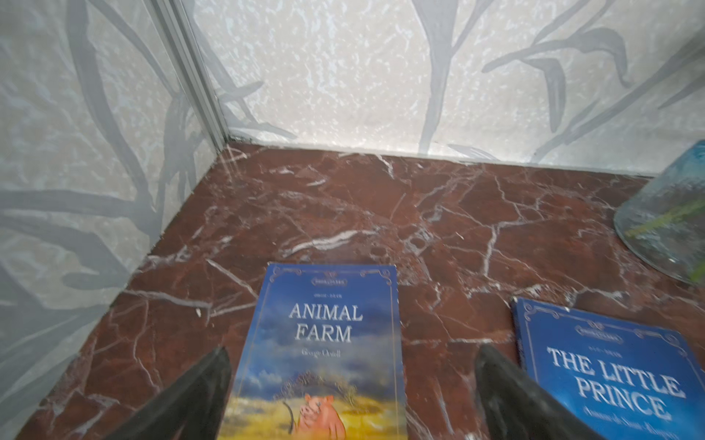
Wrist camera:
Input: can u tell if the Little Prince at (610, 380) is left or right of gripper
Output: Right
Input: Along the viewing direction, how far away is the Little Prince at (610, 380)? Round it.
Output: About 9 inches
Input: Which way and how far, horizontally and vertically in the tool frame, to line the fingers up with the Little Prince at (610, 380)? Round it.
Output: Right 9 inches, then down 5 inches
